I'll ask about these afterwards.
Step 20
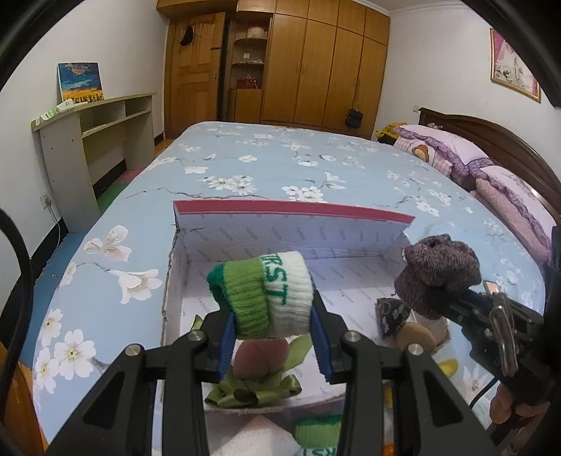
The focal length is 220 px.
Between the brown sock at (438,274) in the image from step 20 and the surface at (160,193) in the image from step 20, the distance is 45.1 cm.
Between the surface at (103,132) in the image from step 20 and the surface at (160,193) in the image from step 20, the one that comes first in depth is the surface at (160,193) in the image from step 20.
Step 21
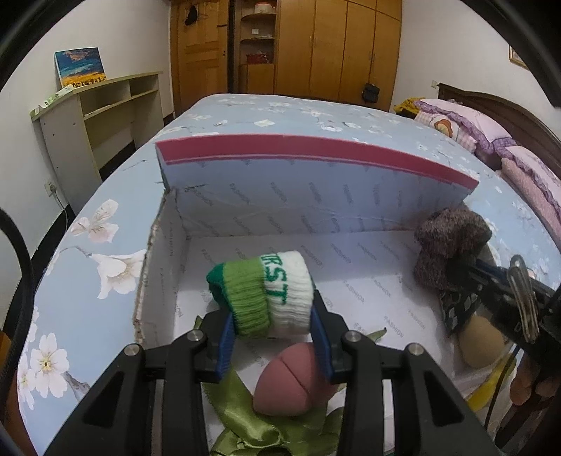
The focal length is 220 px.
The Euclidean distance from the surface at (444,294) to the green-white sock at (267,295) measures 16.1 cm.
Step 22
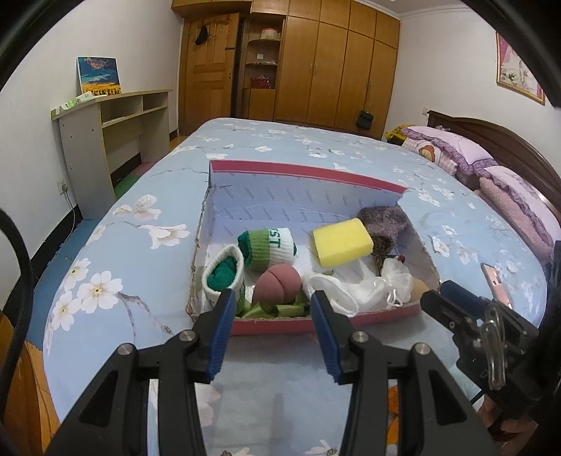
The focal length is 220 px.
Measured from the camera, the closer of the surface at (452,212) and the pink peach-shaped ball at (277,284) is the pink peach-shaped ball at (277,284).
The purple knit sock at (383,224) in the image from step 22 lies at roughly 26.1 cm from the camera.
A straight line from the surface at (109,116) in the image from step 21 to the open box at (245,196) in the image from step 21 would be 181.7 cm long.
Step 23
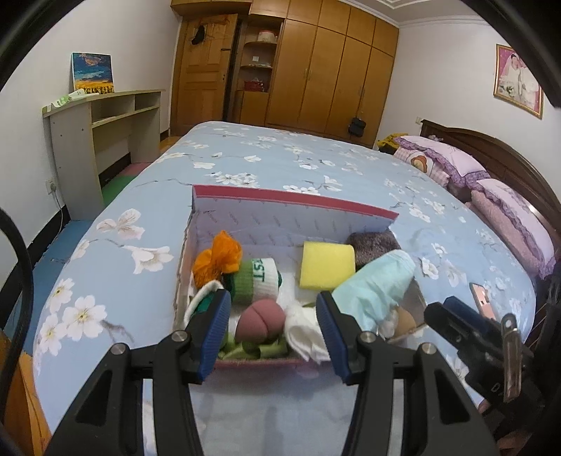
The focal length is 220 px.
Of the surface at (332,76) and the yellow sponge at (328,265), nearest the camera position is the yellow sponge at (328,265).
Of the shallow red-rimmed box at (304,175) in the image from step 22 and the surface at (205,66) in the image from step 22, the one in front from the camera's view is the shallow red-rimmed box at (304,175) in the image from step 22.
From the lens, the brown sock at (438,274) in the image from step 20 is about 12.0 cm away.
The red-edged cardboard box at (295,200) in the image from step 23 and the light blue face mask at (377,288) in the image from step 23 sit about 13.3 cm from each other.
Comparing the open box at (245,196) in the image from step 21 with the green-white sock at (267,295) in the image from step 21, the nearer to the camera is the green-white sock.
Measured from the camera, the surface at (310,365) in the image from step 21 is 8.7 cm away.
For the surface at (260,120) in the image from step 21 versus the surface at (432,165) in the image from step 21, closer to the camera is the surface at (432,165) in the image from step 21.
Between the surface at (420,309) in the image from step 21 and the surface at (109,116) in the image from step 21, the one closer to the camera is the surface at (420,309) in the image from step 21.
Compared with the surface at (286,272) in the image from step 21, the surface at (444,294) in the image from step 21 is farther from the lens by 3.1 cm.
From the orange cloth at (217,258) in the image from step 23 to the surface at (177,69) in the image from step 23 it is 343.7 cm.
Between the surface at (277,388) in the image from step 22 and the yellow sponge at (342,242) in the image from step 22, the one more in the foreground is the surface at (277,388) in the image from step 22.
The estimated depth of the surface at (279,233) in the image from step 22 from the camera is 23.1 cm.
